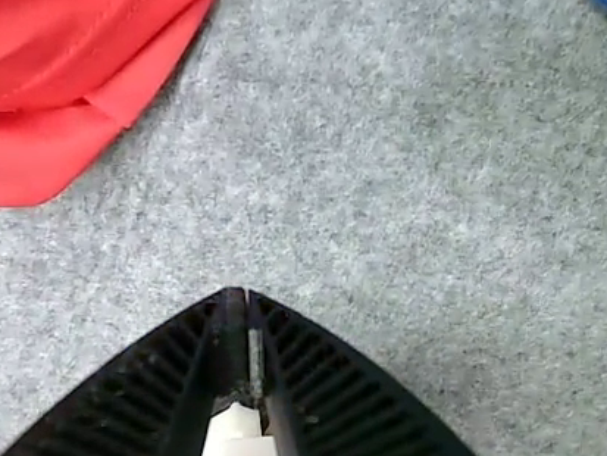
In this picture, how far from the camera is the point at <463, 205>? 21.2 centimetres
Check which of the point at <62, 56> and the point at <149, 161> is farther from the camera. the point at <149, 161>
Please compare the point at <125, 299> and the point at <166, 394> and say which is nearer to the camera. the point at <166, 394>
